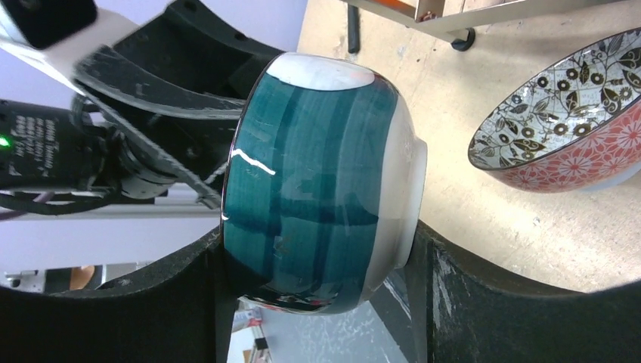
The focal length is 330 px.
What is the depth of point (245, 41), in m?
0.188
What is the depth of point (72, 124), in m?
0.204
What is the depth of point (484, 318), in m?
0.067
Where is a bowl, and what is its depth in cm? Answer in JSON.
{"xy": [328, 164], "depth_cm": 10.0}
